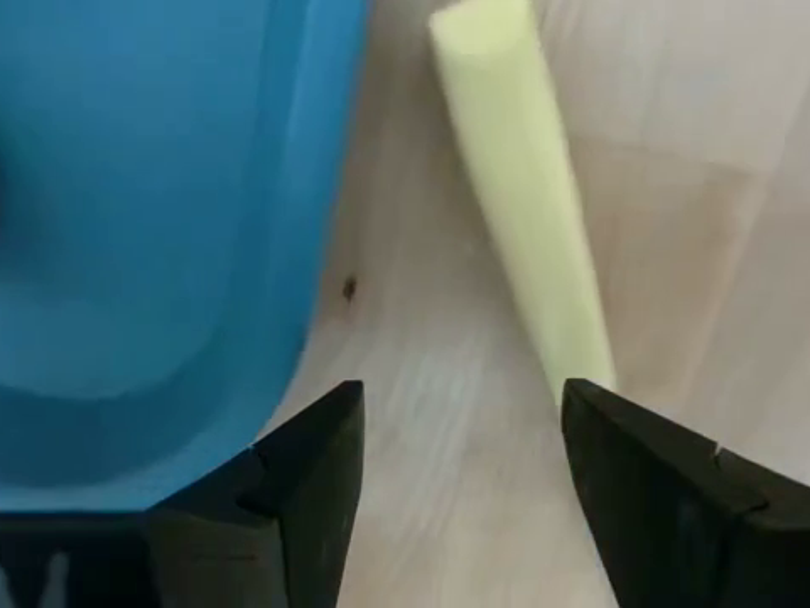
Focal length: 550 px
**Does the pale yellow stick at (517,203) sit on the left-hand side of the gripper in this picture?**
No.

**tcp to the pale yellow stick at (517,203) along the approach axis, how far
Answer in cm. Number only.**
1.5

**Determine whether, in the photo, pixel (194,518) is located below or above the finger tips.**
Below.

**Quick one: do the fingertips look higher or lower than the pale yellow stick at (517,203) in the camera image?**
Lower.

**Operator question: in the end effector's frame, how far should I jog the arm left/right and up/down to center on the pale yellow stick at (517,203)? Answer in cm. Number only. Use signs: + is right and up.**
[1.1, 3.7]

